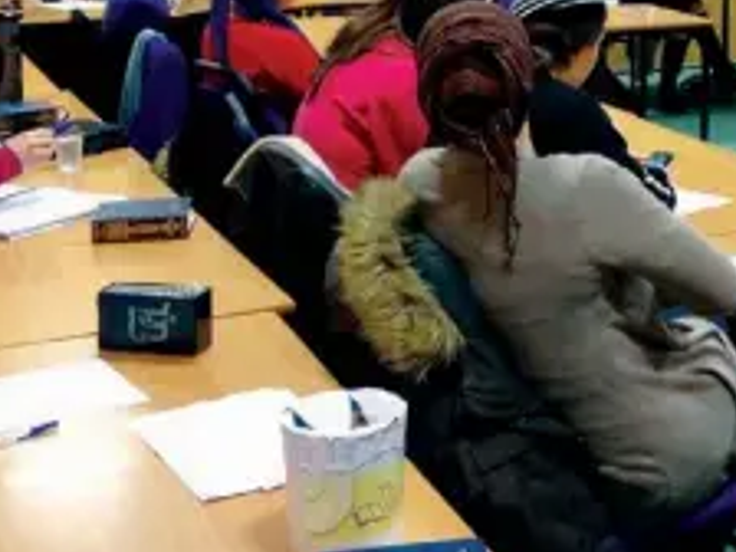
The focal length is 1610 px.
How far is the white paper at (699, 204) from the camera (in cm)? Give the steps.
Endpoints: (676, 203), (730, 203)
Physical span ≈ 10.7 cm
Span in the image = 730 - 676 = 54 px
Distance from the camera = focal length * physical span / span in the image = 1610 * 10.7 / 54 = 319.0 cm
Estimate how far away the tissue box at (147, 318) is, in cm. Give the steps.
Endpoints: (96, 316), (211, 320)
Physical span ≈ 16.3 cm
Span in the image = sqrt((211 - 96)^2 + (320 - 316)^2) = 115 px
Distance from the camera = focal length * physical span / span in the image = 1610 * 16.3 / 115 = 228.2 cm
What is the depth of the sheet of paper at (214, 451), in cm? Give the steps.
Endpoints: (134, 429), (295, 397)
Physical span ≈ 20.0 cm
Span in the image = sqrt((295 - 134)^2 + (429 - 397)^2) = 164 px
Distance from the camera = focal length * physical span / span in the image = 1610 * 20.0 / 164 = 196.3 cm
